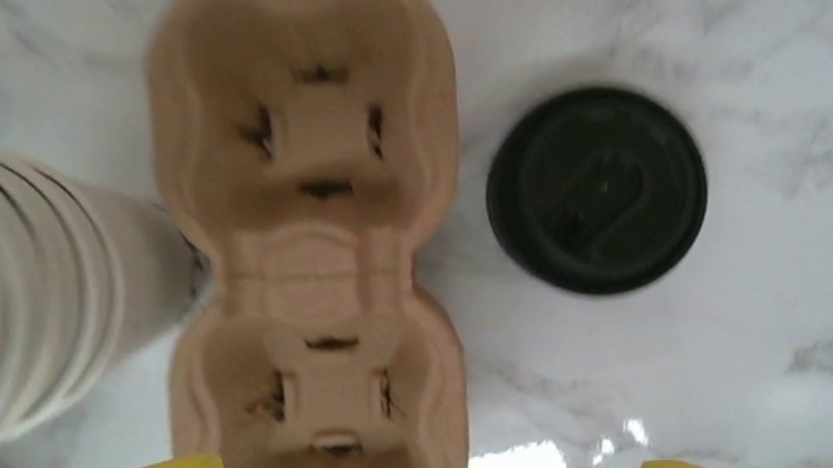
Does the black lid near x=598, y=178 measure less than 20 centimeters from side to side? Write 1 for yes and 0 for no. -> 1
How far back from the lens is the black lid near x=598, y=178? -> That's 0.251 meters.
